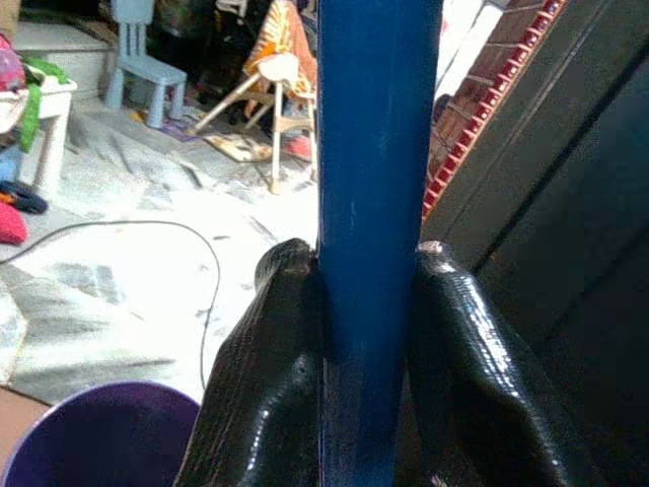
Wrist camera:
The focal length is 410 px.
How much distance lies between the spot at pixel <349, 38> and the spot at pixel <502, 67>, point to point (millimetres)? Roughly 559 mm
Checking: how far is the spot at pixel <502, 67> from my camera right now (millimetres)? Roughly 537 mm
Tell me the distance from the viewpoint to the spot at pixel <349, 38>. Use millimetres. Roughly 64 mm
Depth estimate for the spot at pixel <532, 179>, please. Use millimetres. Roughly 583 mm
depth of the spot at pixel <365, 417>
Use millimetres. Roughly 92 mm
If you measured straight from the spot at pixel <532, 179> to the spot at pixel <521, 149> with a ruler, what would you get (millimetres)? Roughly 46 mm
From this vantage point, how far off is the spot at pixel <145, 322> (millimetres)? Roughly 1150 mm
